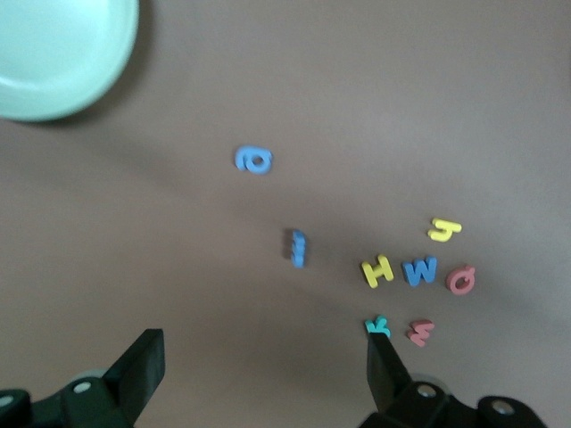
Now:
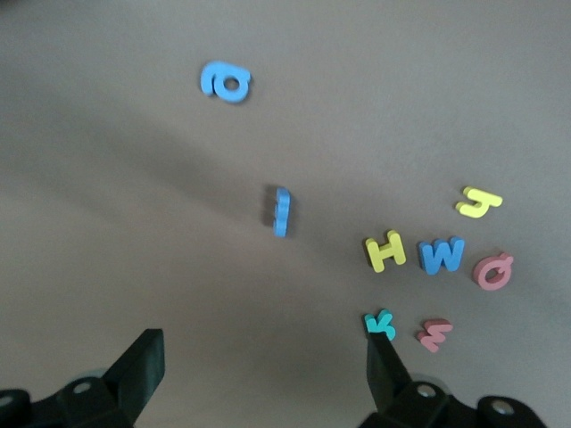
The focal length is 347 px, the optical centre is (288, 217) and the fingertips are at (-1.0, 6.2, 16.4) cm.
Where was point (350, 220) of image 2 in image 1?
[349, 250]
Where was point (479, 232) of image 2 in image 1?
[447, 251]
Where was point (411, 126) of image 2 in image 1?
[389, 178]
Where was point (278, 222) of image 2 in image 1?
[297, 257]
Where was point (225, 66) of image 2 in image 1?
[252, 148]
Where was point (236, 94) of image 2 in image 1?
[262, 168]
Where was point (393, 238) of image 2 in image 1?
[382, 260]
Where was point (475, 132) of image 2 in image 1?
[436, 179]
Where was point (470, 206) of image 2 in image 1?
[438, 233]
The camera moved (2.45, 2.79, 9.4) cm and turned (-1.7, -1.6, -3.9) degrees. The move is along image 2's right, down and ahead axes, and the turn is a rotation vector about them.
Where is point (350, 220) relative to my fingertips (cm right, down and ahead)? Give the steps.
In image 1: (349, 250)
Lens distortion: small
Without the rotation = (349, 250) rotated by (1.7, 1.6, 3.9) degrees = (357, 244)
Shift in y = 244 - 220 = 24 px
Pixels from centre = 244 - 217 = 27 px
Depth = (focal length * move down - pixels from centre * move ahead) / shift = (347 * 2.79 - 27 * 9.4) / 24 = (968.13 - 253.8) / 24 = 714.33 / 24 = 29.8 cm
Right of the camera = (x - centre x) * depth / focal length = (350 - 288) * 29.8 / 347 = 5.3 cm
Down from the camera = (y - centre y) * depth / focal length = (220 - 217) * 29.8 / 347 = 0.3 cm
Offset = (right, down, depth) - fingertips = (5.3, 0.3, 29.8) - (-1.0, 6.2, 16.4) = (6.3, -5.9, 13.4) cm
Between the fingers? no
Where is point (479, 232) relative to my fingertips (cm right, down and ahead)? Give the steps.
In image 1: (447, 251)
Lens distortion: small
Without the rotation = (447, 251) rotated by (1.7, 1.6, 3.9) degrees = (456, 252)
Shift in x = 456 - 479 = -23 px
Pixels from centre = 456 - 288 = 168 px
Depth = (focal length * move right - pixels from centre * move ahead) / shift = (347 * 2.45 - 168 * 9.4) / (-23) = (850.15 - 1579.2) / (-23) = -729.05 / (-23) = 31.7 cm
Right of the camera ≈ 17.6 cm
Down from the camera ≈ 1.3 cm
Offset = (right, down, depth) - fingertips = (17.6, 1.3, 31.7) - (-1.0, 6.2, 16.4) = (18.6, -4.9, 15.3) cm
Between the fingers? no
